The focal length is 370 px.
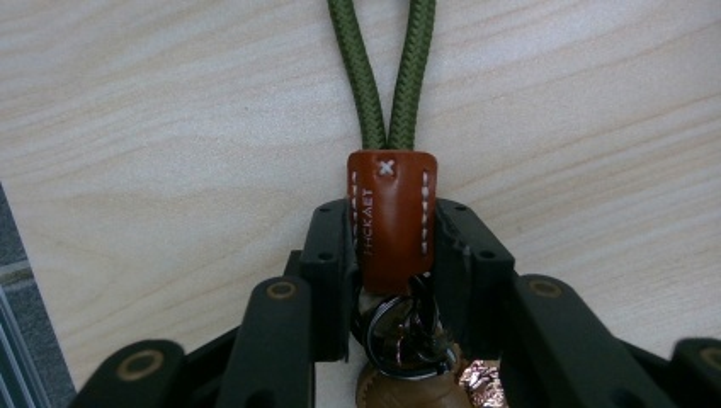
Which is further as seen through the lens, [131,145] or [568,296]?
[131,145]

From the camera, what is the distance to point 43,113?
116 millimetres

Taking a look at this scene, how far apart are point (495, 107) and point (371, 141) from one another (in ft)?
0.138

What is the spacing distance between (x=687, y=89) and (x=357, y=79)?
100mm

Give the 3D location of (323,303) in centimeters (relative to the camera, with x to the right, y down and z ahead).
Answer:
(-0.7, 1.9, 7.2)

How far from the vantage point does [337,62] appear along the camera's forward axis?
113 millimetres

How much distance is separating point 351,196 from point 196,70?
66 millimetres

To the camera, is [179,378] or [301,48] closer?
[179,378]

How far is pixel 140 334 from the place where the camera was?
118mm

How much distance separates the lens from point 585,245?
0.371 ft

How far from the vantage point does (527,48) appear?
0.112 metres

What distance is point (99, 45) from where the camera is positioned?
0.115 meters

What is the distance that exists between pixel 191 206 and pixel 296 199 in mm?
33

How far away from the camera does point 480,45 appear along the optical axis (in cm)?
11.2

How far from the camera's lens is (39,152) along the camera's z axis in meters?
0.117

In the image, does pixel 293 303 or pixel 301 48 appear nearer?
pixel 293 303

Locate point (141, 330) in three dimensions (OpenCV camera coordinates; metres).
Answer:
(-0.070, 0.041, 0.118)
